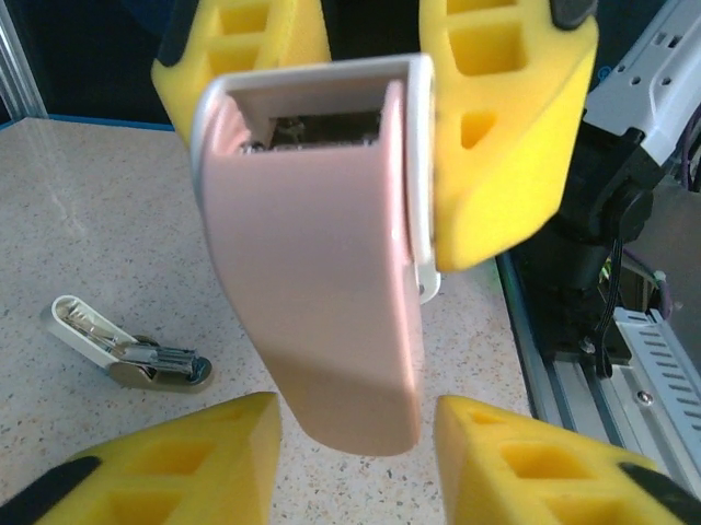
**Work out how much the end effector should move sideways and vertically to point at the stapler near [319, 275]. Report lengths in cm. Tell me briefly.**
Approximately 0.5 centimeters to the left and 4.5 centimeters up.

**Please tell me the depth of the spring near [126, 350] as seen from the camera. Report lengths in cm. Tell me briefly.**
Roughly 29.2 centimeters from the viewpoint.

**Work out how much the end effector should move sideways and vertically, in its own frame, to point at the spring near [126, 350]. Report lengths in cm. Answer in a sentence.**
To line the gripper up with the spring near [126, 350] in its own frame, it should move 15.8 centimeters to the left and 11.4 centimeters down.

